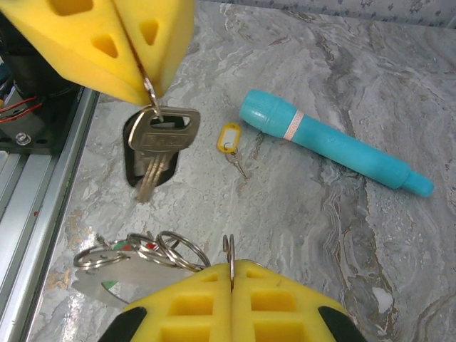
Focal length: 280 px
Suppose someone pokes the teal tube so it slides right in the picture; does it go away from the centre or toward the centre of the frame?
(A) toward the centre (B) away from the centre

B

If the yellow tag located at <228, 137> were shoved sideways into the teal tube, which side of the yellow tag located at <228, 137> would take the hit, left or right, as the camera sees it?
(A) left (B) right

B

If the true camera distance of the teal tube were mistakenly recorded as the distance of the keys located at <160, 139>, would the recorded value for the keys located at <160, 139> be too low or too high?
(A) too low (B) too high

B

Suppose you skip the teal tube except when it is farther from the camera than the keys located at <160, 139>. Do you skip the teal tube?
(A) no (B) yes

A

